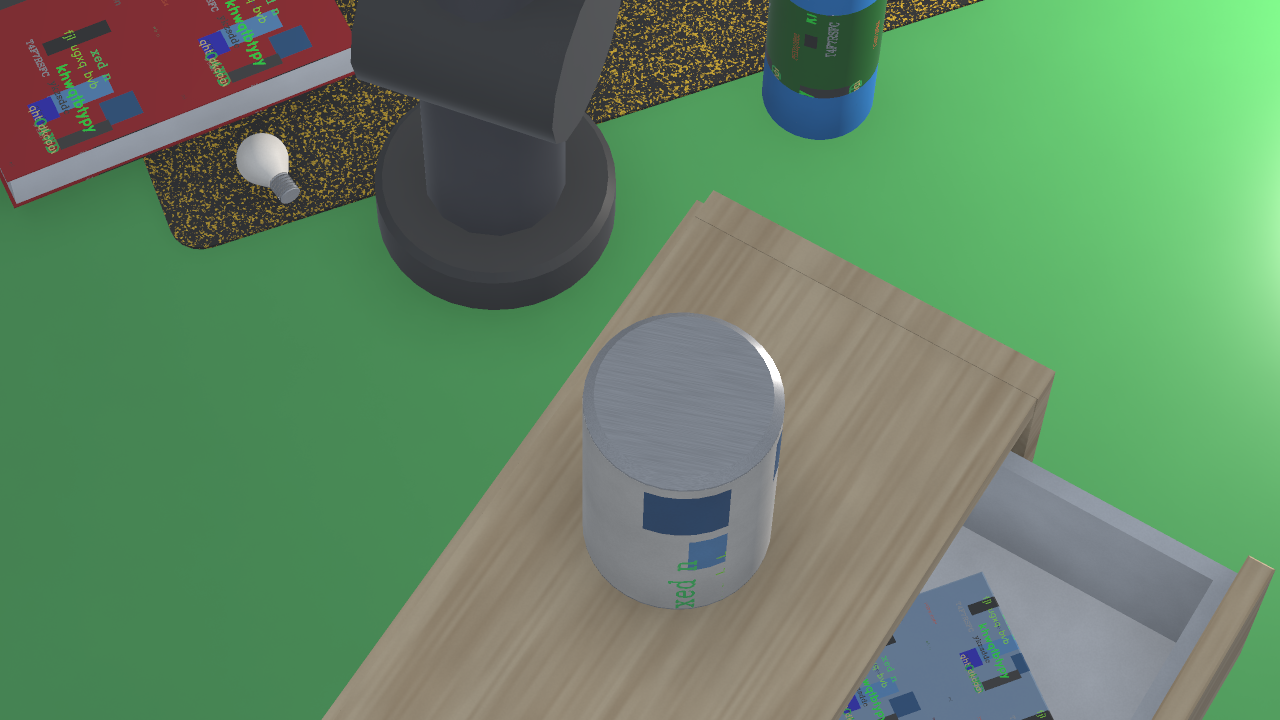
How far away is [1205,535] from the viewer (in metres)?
1.681

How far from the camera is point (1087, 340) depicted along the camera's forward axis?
5.692 ft

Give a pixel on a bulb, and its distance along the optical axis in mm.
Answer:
(267, 165), 1749 mm

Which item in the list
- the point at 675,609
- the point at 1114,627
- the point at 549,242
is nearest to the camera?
the point at 675,609

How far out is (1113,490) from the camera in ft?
5.554

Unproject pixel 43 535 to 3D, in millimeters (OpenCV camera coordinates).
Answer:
(-297, 87, 1672)

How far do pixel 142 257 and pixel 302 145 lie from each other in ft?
0.346

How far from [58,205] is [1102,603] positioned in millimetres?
637

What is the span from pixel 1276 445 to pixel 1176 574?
36.3 cm

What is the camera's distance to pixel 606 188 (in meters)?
1.731

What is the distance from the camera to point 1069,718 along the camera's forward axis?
139.1 centimetres

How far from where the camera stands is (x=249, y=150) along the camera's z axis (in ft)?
5.742

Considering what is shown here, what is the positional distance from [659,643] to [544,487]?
0.081m

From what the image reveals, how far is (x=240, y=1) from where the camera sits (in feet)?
5.889

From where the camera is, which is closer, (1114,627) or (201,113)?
(1114,627)

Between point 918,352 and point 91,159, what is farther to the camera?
point 91,159

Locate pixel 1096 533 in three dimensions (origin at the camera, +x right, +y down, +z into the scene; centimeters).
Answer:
(18.6, 7.1, 137.3)

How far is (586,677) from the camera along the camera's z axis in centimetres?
128.9
